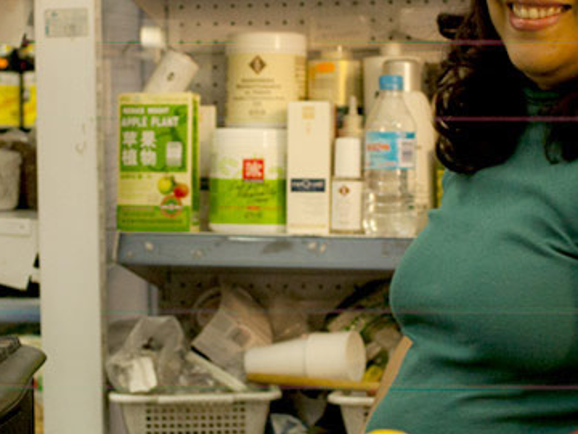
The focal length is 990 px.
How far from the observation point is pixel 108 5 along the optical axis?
196 cm

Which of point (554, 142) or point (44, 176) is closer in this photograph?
point (554, 142)

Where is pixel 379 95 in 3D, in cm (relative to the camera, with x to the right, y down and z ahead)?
(16, -22, 178)

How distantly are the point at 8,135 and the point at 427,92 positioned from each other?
0.82 meters

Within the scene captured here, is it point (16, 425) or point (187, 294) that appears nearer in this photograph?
point (16, 425)

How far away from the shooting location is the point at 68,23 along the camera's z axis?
1.66 meters

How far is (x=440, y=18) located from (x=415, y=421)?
0.51 meters

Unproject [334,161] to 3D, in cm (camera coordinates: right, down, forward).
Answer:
(8, -10, 179)

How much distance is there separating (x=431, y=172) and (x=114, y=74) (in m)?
0.64

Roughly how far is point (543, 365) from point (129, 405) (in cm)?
106

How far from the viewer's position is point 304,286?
2.17 metres

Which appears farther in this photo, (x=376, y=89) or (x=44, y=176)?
(x=376, y=89)

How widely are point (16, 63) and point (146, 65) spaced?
290 millimetres

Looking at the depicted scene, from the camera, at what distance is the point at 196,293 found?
90.4 inches

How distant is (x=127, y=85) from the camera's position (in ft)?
6.66

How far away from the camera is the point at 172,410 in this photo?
185 cm

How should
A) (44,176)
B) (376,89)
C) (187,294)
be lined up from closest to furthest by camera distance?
1. (44,176)
2. (376,89)
3. (187,294)

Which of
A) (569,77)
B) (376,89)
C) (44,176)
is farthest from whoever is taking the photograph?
(376,89)

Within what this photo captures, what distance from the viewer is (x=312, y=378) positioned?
1863 mm

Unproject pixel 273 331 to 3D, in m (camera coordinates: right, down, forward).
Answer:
(-0.03, 0.24, 2.08)

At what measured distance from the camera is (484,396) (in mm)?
928

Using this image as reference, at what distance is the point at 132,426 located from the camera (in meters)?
1.81

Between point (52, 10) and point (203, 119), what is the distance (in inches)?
14.1
